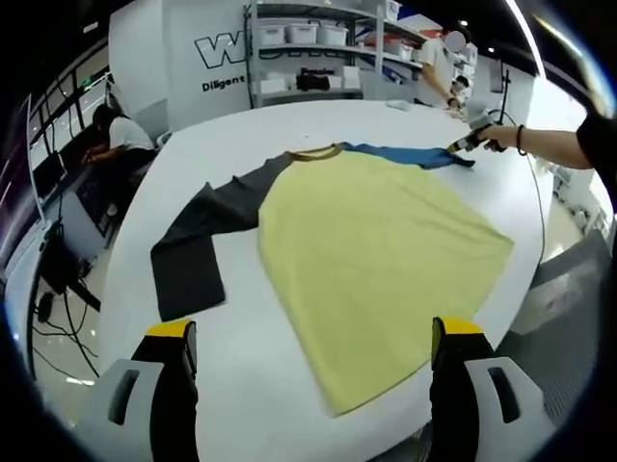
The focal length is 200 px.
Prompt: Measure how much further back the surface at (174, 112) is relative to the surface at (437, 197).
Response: 137.5 centimeters.

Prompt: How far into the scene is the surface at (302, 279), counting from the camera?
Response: 21.2 centimeters.

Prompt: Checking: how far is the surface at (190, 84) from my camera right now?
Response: 158.5 centimeters.

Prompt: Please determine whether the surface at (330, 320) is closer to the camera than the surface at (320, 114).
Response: Yes.

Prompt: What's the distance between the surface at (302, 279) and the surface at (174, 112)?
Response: 262.8 centimeters.

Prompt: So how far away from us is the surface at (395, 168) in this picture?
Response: 37.8 centimeters.

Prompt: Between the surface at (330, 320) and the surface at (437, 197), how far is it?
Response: 28.6 centimeters.

